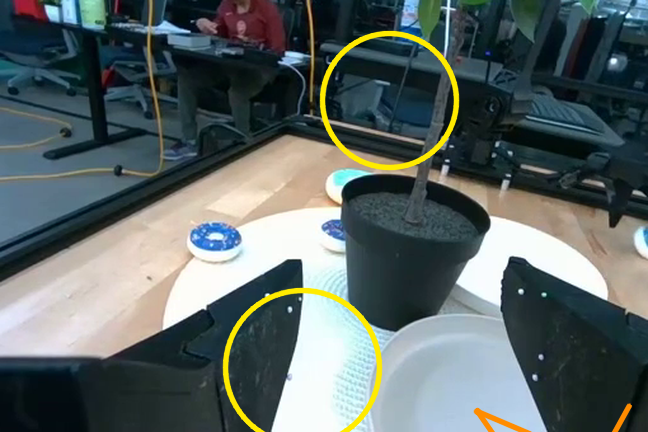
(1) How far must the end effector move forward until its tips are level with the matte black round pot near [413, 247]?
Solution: 6.5 inches
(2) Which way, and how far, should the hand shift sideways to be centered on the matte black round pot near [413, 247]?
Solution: 0.9 inches right
